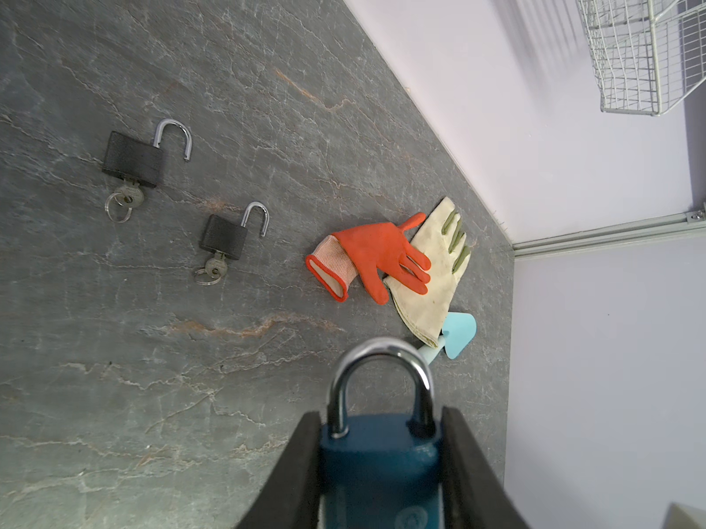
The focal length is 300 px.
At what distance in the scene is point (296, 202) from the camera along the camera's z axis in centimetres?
33.2

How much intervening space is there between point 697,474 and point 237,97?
0.833 m

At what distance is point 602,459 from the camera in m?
0.524

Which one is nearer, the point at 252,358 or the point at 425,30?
the point at 252,358

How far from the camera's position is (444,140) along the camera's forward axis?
58.9 cm

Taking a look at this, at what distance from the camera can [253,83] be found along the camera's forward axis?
12.41 inches

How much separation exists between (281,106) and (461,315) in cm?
40.6

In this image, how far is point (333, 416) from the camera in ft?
0.282

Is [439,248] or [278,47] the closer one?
[278,47]

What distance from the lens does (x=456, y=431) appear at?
7.9cm

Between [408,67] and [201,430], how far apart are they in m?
0.559

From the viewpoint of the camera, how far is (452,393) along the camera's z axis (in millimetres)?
495

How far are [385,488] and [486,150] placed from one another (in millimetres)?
659

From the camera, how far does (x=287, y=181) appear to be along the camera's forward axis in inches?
12.92

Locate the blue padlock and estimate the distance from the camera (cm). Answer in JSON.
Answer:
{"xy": [378, 467], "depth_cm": 7.8}

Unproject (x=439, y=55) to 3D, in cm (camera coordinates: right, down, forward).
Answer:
(14.5, -32.6, 48.3)

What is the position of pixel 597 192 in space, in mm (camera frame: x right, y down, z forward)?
(537, -148, 612)

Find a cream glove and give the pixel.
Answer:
(437, 274)

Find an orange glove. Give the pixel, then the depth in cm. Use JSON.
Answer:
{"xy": [376, 251], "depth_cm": 36.6}

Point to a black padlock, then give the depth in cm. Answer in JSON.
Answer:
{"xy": [133, 158], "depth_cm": 23.0}

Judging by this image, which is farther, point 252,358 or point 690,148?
point 690,148
